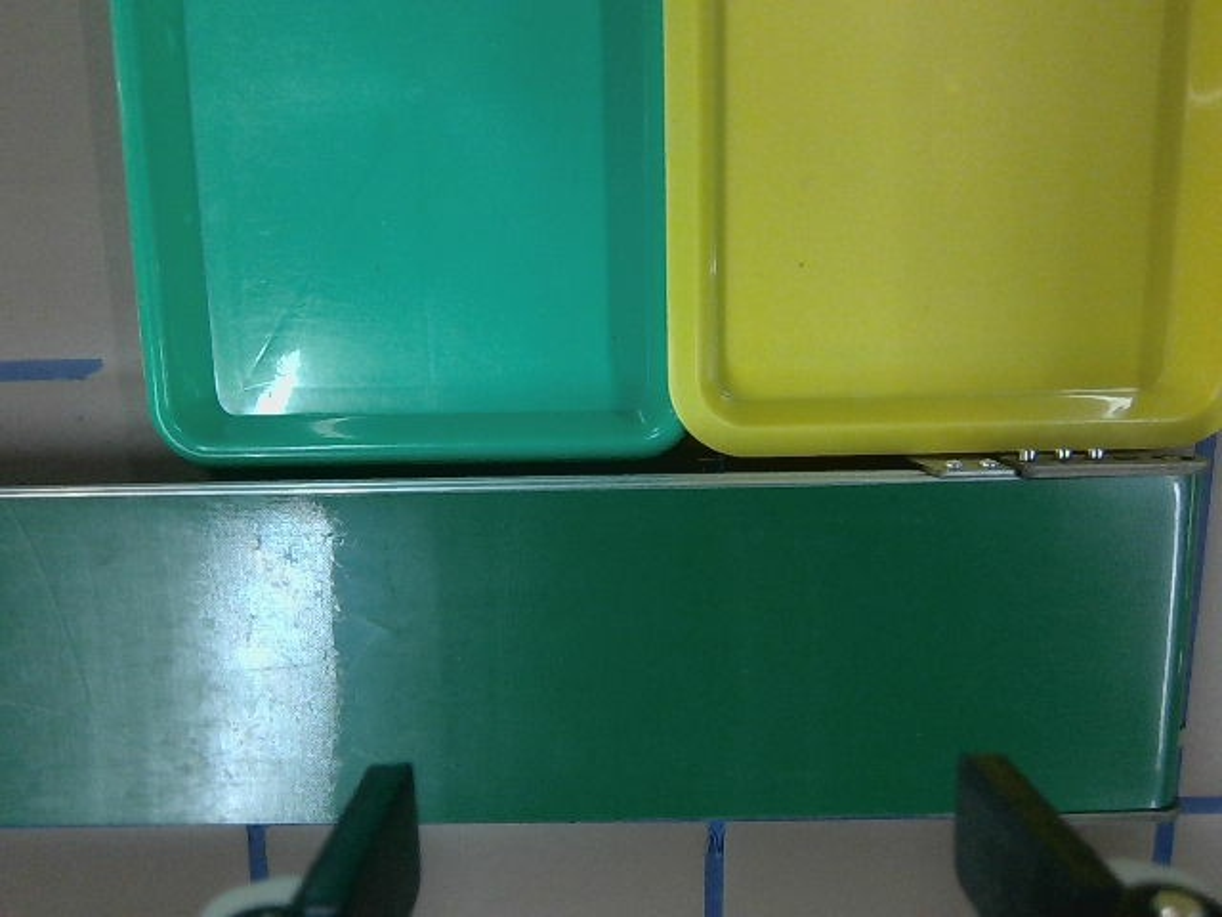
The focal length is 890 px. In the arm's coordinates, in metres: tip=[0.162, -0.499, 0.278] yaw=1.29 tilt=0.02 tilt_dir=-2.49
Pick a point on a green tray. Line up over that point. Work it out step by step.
Green tray: pixel (401, 209)
Spot straight below the gripper: (651, 544)
Offset right in the picture ≈ -0.113 m
Offset up in the picture ≈ 0.150 m
Picture right, in the arm's axes = (cos(yaw), sin(yaw)) = (cos(1.29), sin(1.29)) = (0.277, 0.961)
Picture up, in the arm's axes = (-sin(yaw), cos(yaw)) = (-0.961, 0.277)
Move = offset right · picture right + offset up · picture up = -0.113 · (0.277, 0.961) + 0.150 · (-0.961, 0.277) = (-0.175, -0.067) m
Goal = tip + move = (0.162, -0.499) + (-0.175, -0.067) = (-0.013, -0.566) m
Distance to move = √((-0.175)² + (-0.067)²) = 0.187 m
Already lined up (within 0.02 m)? 0.187 ≥ 0.02, so no
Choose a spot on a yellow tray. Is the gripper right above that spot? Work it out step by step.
Yellow tray: pixel (948, 205)
Spot straight below the gripper: (651, 544)
Offset right in the picture ≈ 0.142 m
Offset up in the picture ≈ 0.146 m
Picture right, in the arm's axes = (cos(yaw), sin(yaw)) = (cos(1.29), sin(1.29)) = (0.277, 0.961)
Picture up, in the arm's axes = (-sin(yaw), cos(yaw)) = (-0.961, 0.277)
Move = offset right · picture right + offset up · picture up = 0.142 · (0.277, 0.961) + 0.146 · (-0.961, 0.277) = (-0.101, 0.177) m
Goal = tip + move = (0.162, -0.499) + (-0.101, 0.177) = (0.061, -0.322) m
Distance to move = √((-0.101)² + 0.177²) = 0.204 m
Lined up (within 0.02 m)? 0.204 ≥ 0.02, so no
